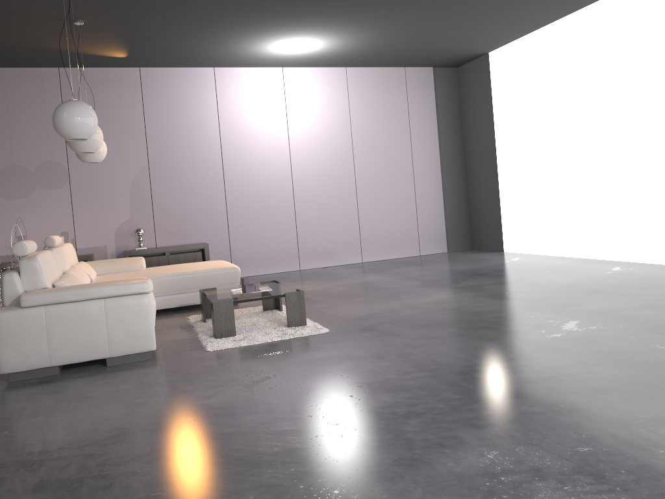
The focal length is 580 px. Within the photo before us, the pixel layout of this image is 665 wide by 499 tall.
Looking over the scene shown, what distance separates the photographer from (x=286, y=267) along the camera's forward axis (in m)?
8.46

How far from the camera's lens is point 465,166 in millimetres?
9480

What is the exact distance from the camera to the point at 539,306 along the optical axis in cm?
449

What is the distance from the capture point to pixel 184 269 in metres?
5.69

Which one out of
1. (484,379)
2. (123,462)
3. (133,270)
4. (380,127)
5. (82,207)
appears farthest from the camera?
(380,127)

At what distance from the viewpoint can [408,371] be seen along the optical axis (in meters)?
3.09

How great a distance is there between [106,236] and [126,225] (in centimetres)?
28

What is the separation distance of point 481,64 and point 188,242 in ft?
16.8

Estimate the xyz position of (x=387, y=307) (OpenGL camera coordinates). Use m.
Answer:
(0.48, -0.75, -5.01)

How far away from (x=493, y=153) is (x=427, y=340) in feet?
18.5

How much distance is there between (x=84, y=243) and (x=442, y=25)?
211 inches

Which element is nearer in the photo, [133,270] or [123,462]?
[123,462]

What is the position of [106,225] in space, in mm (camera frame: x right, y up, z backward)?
(-3009, -63, -7648)

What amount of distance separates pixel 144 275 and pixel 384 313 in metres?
2.41

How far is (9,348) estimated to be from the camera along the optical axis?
11.6 feet

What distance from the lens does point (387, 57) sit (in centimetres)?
839

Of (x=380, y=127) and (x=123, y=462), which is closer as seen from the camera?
(x=123, y=462)

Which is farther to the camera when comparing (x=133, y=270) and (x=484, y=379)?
(x=133, y=270)

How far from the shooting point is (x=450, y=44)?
7960mm

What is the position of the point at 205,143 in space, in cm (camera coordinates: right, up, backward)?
(-178, 108, -808)

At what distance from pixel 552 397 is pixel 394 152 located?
6776mm

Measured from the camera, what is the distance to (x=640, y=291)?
15.6ft

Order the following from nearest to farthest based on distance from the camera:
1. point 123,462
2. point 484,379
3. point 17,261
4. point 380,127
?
point 123,462 → point 484,379 → point 17,261 → point 380,127
